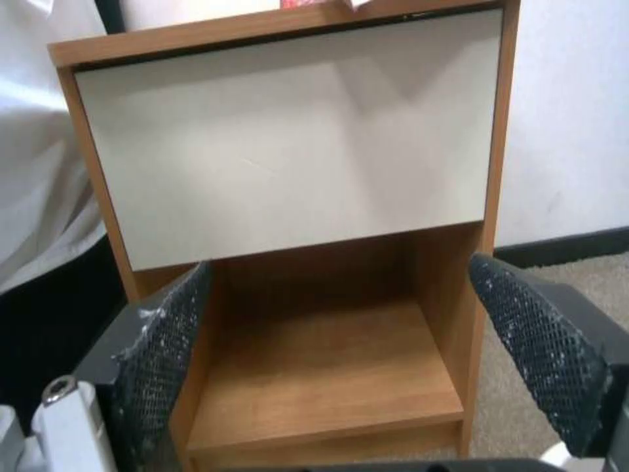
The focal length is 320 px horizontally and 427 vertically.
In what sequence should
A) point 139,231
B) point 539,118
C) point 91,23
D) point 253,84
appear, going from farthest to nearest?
point 539,118, point 91,23, point 139,231, point 253,84

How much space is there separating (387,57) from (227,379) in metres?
0.413

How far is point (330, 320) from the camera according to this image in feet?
1.913

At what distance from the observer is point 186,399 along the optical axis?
43.5 cm

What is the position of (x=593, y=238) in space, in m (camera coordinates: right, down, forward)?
(0.640, -0.002, 0.732)

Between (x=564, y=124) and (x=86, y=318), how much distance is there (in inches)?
34.00

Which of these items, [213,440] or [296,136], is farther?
[213,440]

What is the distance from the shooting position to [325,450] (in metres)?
0.444

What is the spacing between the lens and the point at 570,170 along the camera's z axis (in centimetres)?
68.2

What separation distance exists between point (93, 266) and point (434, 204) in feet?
1.304

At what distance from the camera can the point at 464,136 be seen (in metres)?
0.303

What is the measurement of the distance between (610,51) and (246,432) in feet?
2.693

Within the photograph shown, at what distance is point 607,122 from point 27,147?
94.3cm

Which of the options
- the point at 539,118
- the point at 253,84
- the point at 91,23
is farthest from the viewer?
the point at 539,118

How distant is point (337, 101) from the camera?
11.35 inches

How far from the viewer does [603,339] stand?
2.88 inches

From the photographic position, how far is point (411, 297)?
1.994ft

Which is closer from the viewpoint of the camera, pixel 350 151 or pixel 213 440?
pixel 350 151

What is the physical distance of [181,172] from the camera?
0.304m

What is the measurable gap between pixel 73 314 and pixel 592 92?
91.3 centimetres

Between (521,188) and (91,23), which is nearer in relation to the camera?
(91,23)

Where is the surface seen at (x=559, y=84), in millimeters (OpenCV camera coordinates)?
(478, -227, 622)

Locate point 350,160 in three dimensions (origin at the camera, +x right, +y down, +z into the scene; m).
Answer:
(0.034, -0.056, 0.307)
